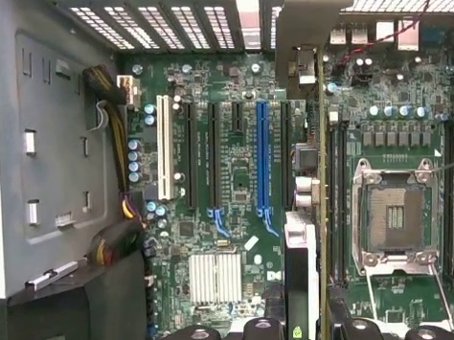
To sit in the horizontal centre of the image, should the CPU socket near x=394, y=202 move right or left?
left
Compared to the white sticker near x=253, y=238, which way vertically is the motherboard near x=215, y=132 in the image, down or up?
up
Is the width of the CPU socket near x=394, y=202 shorter than 5 inches?
Yes.
To place the CPU socket near x=394, y=202 at the white sticker near x=253, y=238, which direction across the image would it travel, left or right?
left
